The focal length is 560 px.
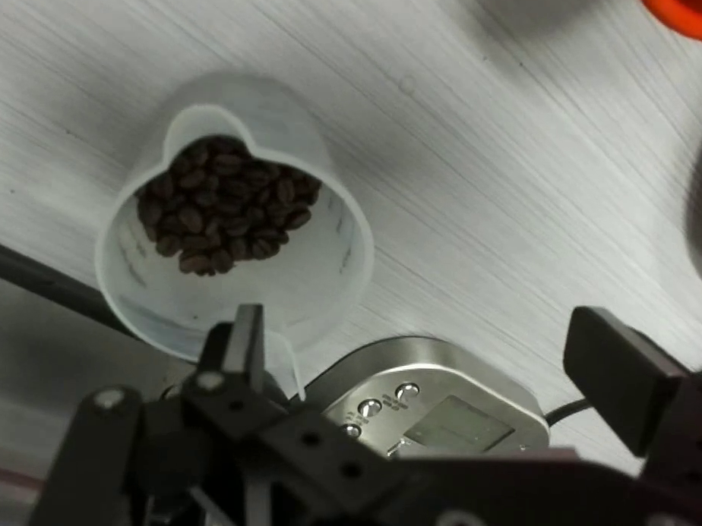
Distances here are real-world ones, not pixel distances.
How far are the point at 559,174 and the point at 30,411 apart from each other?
0.244 metres

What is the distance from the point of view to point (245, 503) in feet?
0.332

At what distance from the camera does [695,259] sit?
12.41 inches

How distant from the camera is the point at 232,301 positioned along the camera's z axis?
0.208 m

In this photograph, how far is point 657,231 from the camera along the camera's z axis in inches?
11.74

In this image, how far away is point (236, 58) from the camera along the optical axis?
20.7 centimetres

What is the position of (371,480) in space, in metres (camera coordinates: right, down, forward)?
(0.003, 0.032, 0.083)

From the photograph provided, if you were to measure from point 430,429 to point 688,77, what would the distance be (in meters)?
0.221

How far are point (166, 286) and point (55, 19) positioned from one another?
10.2 centimetres

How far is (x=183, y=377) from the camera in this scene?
0.254m

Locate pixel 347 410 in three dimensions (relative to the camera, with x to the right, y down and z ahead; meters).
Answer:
(-0.002, 0.083, 0.315)

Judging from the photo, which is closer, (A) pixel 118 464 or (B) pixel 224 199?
(A) pixel 118 464

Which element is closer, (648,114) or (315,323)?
(315,323)

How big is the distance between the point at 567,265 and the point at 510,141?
88 millimetres

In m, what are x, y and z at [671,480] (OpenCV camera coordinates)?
(0.047, 0.032, 0.086)

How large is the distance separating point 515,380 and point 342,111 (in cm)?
21.6

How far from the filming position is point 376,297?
11.66 inches

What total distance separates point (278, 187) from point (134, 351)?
105mm

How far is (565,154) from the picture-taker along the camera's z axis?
0.847 feet

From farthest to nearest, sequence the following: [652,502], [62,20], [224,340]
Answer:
[62,20] → [224,340] → [652,502]

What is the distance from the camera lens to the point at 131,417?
0.330 ft

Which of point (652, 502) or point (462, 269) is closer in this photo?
point (652, 502)

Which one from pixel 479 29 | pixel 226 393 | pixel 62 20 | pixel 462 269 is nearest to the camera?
pixel 226 393
